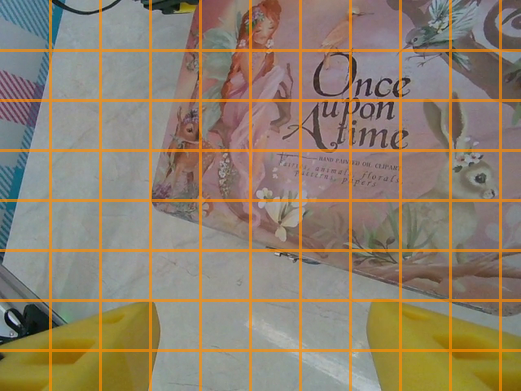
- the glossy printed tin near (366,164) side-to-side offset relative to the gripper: right: 0.06 metres
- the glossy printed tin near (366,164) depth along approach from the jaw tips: 0.10 metres
